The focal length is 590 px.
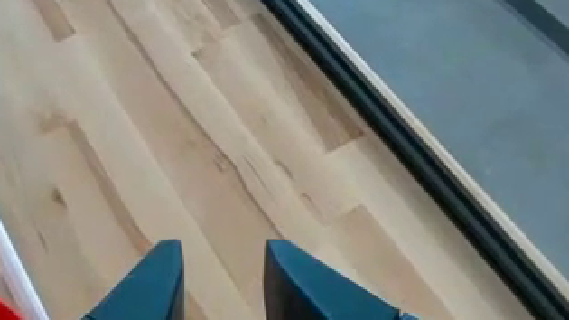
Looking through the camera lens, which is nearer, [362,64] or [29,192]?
[29,192]

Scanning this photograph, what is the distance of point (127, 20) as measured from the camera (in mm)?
596

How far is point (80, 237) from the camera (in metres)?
0.473

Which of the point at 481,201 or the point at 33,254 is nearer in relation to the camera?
the point at 33,254

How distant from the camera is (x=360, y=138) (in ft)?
1.804

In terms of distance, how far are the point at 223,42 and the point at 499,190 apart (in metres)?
1.090

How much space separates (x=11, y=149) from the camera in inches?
19.93

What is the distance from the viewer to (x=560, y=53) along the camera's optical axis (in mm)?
1761

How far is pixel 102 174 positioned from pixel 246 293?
0.539ft

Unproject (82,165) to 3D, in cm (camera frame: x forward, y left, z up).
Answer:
(50.7, 18.1, -0.5)

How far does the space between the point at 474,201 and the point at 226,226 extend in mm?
202

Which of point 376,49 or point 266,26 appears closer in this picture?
point 266,26

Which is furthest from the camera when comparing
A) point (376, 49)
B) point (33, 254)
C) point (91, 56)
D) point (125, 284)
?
point (376, 49)

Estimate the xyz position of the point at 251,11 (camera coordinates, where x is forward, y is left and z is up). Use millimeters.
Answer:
(616, 35, 153)

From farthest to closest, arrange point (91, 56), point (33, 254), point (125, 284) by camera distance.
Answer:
point (91, 56) → point (33, 254) → point (125, 284)

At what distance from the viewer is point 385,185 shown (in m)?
0.528

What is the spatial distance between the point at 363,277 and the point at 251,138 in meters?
0.156

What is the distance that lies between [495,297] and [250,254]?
192 mm

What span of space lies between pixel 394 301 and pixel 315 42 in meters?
0.255

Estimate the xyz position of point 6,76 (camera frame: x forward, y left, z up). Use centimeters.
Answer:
(54.5, 27.3, 8.3)

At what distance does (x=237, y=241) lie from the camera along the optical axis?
0.488 metres

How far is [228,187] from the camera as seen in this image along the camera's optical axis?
51.1 centimetres

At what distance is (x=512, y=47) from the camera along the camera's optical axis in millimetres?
1753
